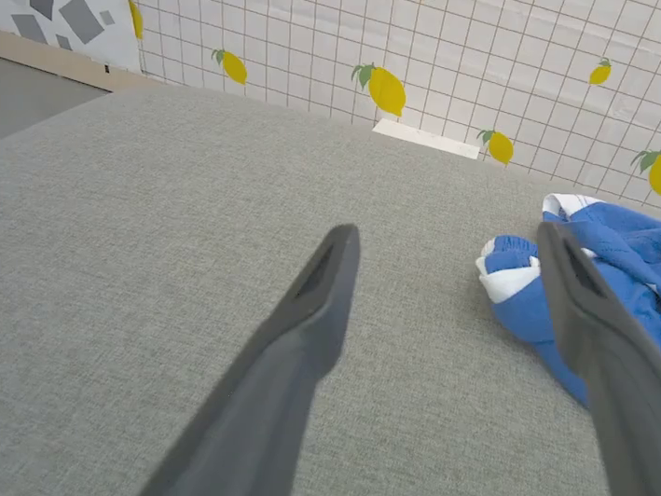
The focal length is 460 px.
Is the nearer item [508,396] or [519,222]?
[508,396]

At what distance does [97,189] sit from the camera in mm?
330

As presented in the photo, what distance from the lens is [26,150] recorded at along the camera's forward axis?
37.1 cm

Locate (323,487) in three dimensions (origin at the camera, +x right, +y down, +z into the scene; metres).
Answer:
(-0.002, 0.092, 0.188)

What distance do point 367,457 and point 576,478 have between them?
90 millimetres

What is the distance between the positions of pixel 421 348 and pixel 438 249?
0.08 meters

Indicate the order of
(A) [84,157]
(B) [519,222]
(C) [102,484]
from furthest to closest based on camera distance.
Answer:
(A) [84,157], (B) [519,222], (C) [102,484]

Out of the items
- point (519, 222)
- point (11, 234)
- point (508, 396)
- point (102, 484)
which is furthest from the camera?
point (519, 222)

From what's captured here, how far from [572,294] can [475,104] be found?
85.0 centimetres

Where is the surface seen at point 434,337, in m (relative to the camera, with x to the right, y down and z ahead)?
(0.054, 0.047, 0.240)

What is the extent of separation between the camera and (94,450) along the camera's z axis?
0.20 m

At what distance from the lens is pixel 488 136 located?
0.87m

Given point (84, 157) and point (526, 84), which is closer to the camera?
point (84, 157)

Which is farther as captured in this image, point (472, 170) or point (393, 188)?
point (472, 170)

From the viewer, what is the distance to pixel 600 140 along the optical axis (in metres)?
0.78

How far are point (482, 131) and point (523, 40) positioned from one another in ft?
0.64

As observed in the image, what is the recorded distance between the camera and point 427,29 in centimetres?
79.8

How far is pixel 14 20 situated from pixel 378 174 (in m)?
1.22

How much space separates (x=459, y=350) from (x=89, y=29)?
46.84 inches

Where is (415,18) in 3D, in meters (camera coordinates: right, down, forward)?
(0.150, -0.424, 0.796)

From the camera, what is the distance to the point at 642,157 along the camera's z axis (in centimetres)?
76.8

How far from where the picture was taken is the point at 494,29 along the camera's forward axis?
0.75 m

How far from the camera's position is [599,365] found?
0.07m
